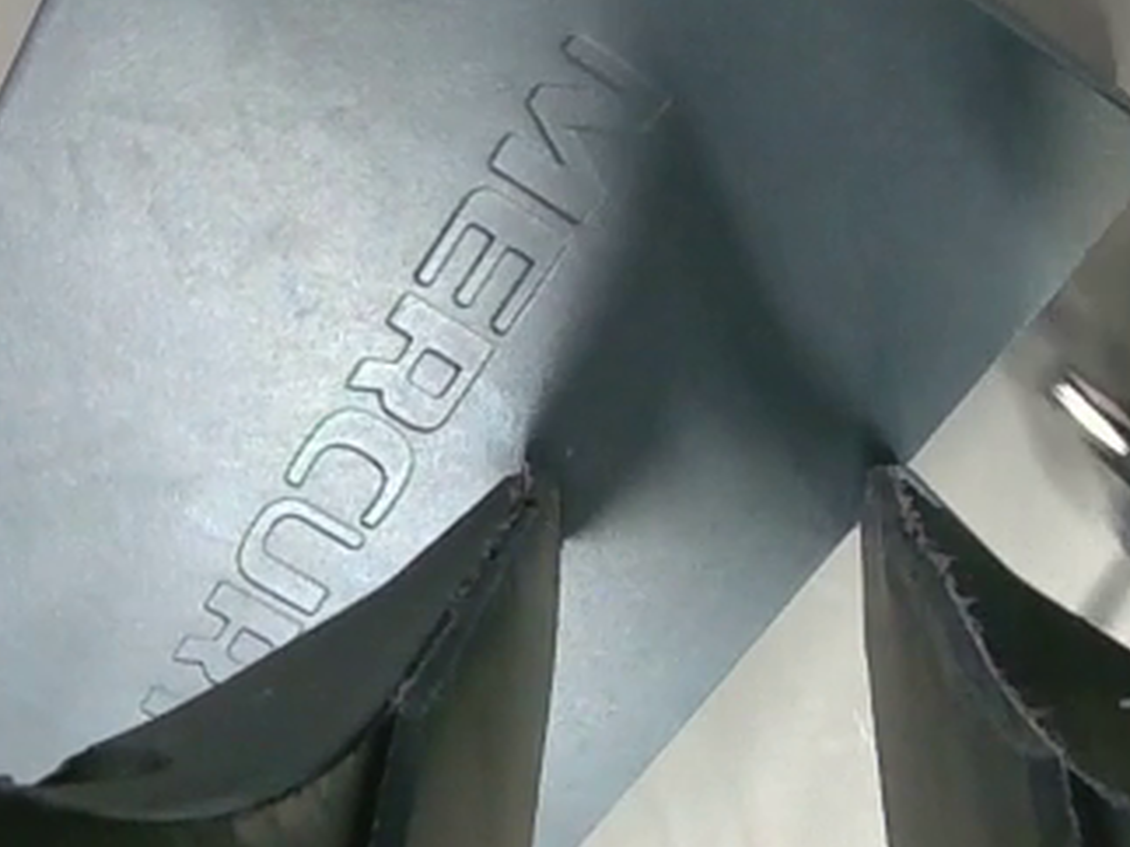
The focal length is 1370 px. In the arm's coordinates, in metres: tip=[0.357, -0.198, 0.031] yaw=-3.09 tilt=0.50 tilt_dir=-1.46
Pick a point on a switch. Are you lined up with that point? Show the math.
Switch: at (432, 183)
Going straight down, the gripper lands at: (705, 500)
Error right in the picture ~ -0.024 m
Error up in the picture ~ 0.038 m
Picture right, in the arm's axes = (cos(yaw), sin(yaw)) = (cos(-3.09), sin(-3.09)) = (-0.999, -0.052)
Picture up, in the arm's axes = (-sin(yaw), cos(yaw)) = (0.052, -0.999)
Move = error right * picture right + error up * picture up = -0.024 * (-0.999, -0.052) + 0.038 * (0.052, -0.999) = (0.026, -0.037) m
New position = tip + move = (0.357, -0.198) + (0.026, -0.037) = (0.383, -0.235) m
Length of the move = sqrt(0.026**2 + (-0.037)**2) = 0.045 m
Lined up (within 0.02 m)? 0.045 >= 0.02, so no
